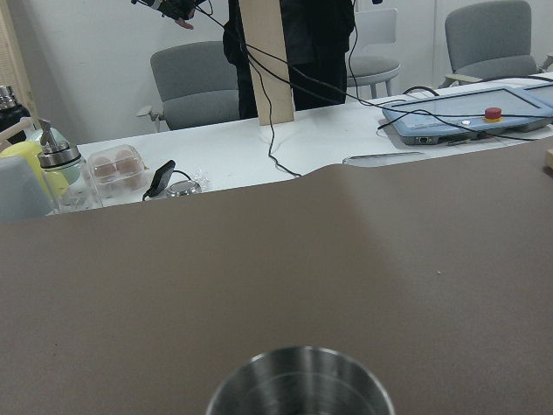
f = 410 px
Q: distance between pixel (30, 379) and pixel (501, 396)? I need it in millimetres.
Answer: 300 millimetres.
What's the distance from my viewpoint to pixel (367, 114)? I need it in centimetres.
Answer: 103.1 centimetres.
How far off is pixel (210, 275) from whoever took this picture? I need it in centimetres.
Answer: 35.5 centimetres.
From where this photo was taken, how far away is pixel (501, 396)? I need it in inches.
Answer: 8.7 inches.
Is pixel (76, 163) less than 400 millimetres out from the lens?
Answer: No.
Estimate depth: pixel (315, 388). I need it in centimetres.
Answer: 24.2 centimetres.
